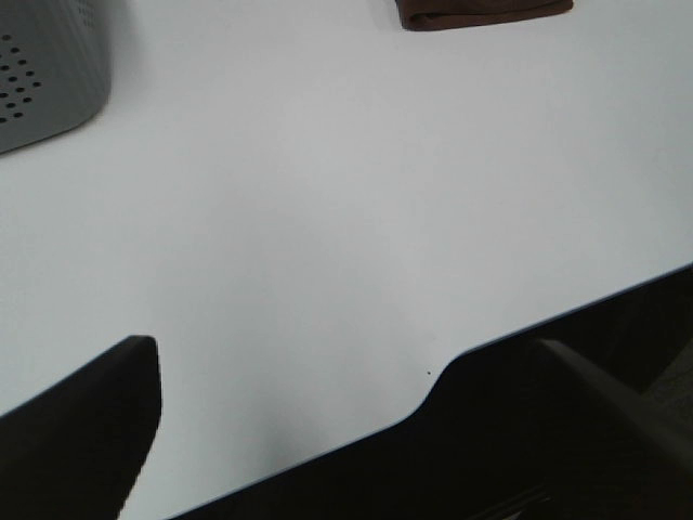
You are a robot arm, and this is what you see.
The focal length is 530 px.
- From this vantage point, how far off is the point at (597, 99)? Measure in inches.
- around 17.8 inches
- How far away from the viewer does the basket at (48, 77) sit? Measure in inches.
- around 13.8 inches
